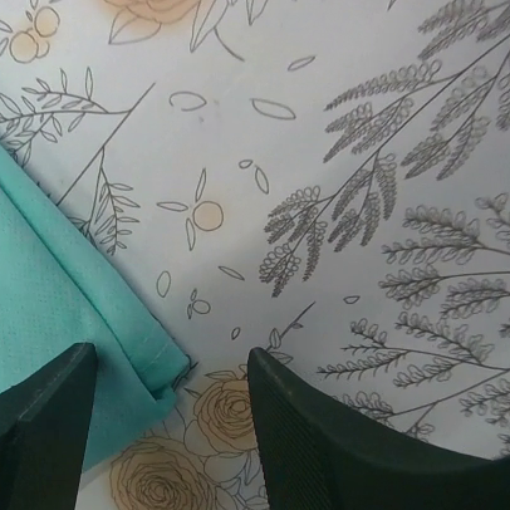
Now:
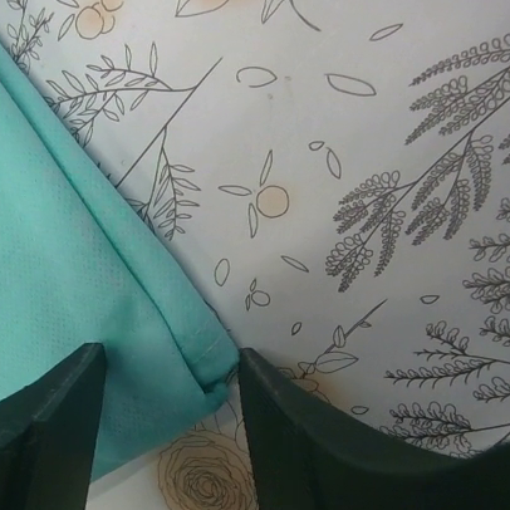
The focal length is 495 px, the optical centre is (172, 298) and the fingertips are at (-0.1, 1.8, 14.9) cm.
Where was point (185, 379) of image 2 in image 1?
[135, 387]
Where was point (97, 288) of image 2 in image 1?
[45, 304]
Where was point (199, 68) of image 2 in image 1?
[133, 92]
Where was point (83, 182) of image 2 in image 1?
[25, 202]
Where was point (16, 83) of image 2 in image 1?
out of view
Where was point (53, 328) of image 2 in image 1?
out of view
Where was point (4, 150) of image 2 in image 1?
out of view
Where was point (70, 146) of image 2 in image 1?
[10, 166]
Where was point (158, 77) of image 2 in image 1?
[94, 100]
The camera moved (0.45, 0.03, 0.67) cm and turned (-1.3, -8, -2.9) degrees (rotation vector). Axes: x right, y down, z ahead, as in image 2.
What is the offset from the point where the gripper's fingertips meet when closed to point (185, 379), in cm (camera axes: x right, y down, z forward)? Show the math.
In image 1: (135, 387)
Lens distortion: small
Without the rotation = (135, 387) rotated by (1.3, 8, 2.9) degrees = (200, 375)
Parallax in x = 200 - 185 = 15 px
Pixels from centre = 200 - 172 = 28 px
Depth = (focal length * move right - pixels from centre * move ahead) / parallax = (495 * 0.45 - 28 * 0.67) / 15 = (222.75 - 18.76) / 15 = 203.99 / 15 = 13.6 cm
Right of the camera = (x - centre x) * depth / focal length = (185 - 172) * 13.6 / 495 = 0.4 cm
Down from the camera = (y - centre y) * depth / focal length = (379 - 298) * 13.6 / 495 = 2.2 cm
Offset = (right, down, depth) - fingertips = (0.4, 2.2, 13.6) - (-0.1, 1.8, 14.9) = (0.5, 0.4, -1.3) cm
Between the fingers? yes
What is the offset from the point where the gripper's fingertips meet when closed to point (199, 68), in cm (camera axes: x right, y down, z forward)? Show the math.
In image 1: (133, 92)
Lens distortion: small
Without the rotation = (133, 92) rotated by (1.3, 8, 2.9) degrees = (213, 79)
Parallax in x = 213 - 199 = 14 px
Pixels from centre = 213 - 172 = 41 px
Depth = (focal length * move right - pixels from centre * move ahead) / parallax = (495 * 0.45 - 41 * 0.67) / 14 = (222.75 - 27.47) / 14 = 195.28 / 14 = 13.9 cm
Right of the camera = (x - centre x) * depth / focal length = (199 - 172) * 13.9 / 495 = 0.8 cm
Down from the camera = (y - centre y) * depth / focal length = (68 - 298) * 13.9 / 495 = -6.5 cm
Offset = (right, down, depth) - fingertips = (0.8, -6.5, 13.9) - (-0.1, 1.8, 14.9) = (0.9, -8.3, -1.0) cm
Between the fingers? no
